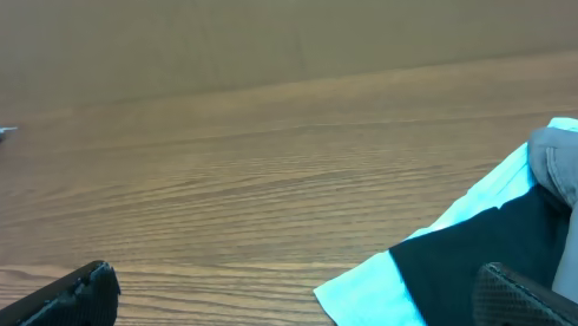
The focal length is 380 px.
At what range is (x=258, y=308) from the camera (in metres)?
0.29

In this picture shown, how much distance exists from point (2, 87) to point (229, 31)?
46.7 centimetres

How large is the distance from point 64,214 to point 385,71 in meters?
0.48

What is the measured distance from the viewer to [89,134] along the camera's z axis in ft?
2.00

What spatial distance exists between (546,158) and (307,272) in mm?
226

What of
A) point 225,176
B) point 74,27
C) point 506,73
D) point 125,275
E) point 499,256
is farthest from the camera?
point 74,27

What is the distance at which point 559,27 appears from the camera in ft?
1.71

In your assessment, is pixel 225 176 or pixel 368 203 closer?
pixel 368 203

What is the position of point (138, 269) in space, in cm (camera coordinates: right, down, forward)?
(-13.4, 9.5, 34.7)

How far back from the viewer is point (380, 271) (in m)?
0.29

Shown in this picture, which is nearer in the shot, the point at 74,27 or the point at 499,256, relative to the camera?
the point at 499,256

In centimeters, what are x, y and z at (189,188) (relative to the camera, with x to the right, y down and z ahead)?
(-11.2, 2.8, 43.5)

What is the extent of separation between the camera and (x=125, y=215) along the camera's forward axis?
1.366 ft

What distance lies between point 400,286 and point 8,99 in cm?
79.4

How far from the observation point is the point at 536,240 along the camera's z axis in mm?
277

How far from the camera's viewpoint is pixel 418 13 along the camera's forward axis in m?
0.54

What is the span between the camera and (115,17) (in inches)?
23.73

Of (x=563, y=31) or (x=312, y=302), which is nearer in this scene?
(x=312, y=302)

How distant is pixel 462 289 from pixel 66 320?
0.825 ft

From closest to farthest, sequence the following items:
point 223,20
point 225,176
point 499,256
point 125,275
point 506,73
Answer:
point 499,256, point 125,275, point 225,176, point 506,73, point 223,20

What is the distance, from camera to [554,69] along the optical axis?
1.634 ft

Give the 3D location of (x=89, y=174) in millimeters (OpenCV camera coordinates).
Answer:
(-261, 14, 503)

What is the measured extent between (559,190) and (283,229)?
23.0cm
